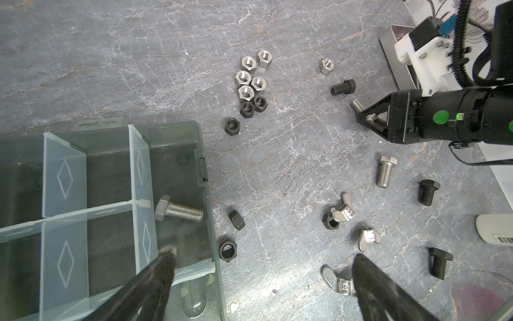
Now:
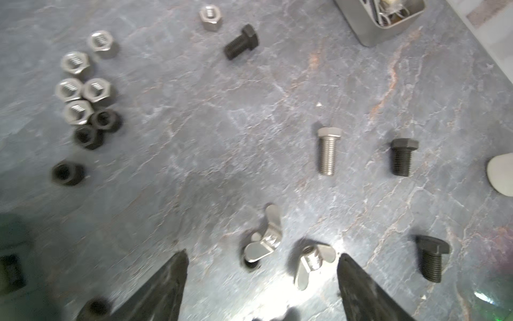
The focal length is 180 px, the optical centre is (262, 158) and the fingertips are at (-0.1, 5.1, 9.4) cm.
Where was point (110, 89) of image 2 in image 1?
[265, 86]
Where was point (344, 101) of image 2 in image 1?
[395, 145]
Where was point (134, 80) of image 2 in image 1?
[275, 85]
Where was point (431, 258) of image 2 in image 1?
[440, 261]
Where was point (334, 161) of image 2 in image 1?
[388, 179]
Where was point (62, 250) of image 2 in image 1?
[216, 173]
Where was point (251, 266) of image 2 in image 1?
[333, 225]
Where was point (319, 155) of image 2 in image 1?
[377, 173]
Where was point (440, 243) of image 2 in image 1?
[447, 252]
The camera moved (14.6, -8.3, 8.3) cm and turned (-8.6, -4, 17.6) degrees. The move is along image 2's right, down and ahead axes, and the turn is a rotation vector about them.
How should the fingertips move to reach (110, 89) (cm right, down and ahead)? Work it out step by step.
Same point in image 1: (265, 86)
Lens distortion: small
With the camera's turn undone = (265, 86) rotated by (8.6, 4, -17.6) degrees = (250, 54)
Shift in x = 250 - 110 = 140 px
Pixels from centre = 250 - 262 = -12 px
Depth = (focal length * move right - pixels from centre * move ahead) / shift = (180 * 14.6 - (-12) * 8.3) / 140 = (2628 - (-99.6)) / 140 = 2727.6 / 140 = 19.5 cm
Right of the camera: about -16.6 cm
Down from the camera: about -7.0 cm
Offset = (right, down, depth) - fingertips = (-16.6, -7.0, 19.5) - (-0.1, 5.1, 9.4) = (-16.5, -12.1, 10.1) cm
Between the fingers? no
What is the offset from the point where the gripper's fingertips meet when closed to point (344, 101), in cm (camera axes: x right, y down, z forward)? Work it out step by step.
Same point in image 1: (395, 145)
Lens distortion: small
With the camera's turn undone = (395, 145) rotated by (8.6, 4, -17.6) degrees = (406, 70)
Shift in x = 406 - 344 = 62 px
Pixels from centre = 406 - 262 = 144 px
Depth = (focal length * move right - pixels from centre * move ahead) / shift = (180 * 14.6 - 144 * 8.3) / 62 = (2628 - 1195.2) / 62 = 1432.8 / 62 = 23.1 cm
Right of the camera: about 10.5 cm
Down from the camera: about -6.9 cm
Offset = (right, down, depth) - fingertips = (10.5, -6.9, 23.1) - (-0.1, 5.1, 9.4) = (10.6, -12.0, 13.7) cm
Between the fingers? no
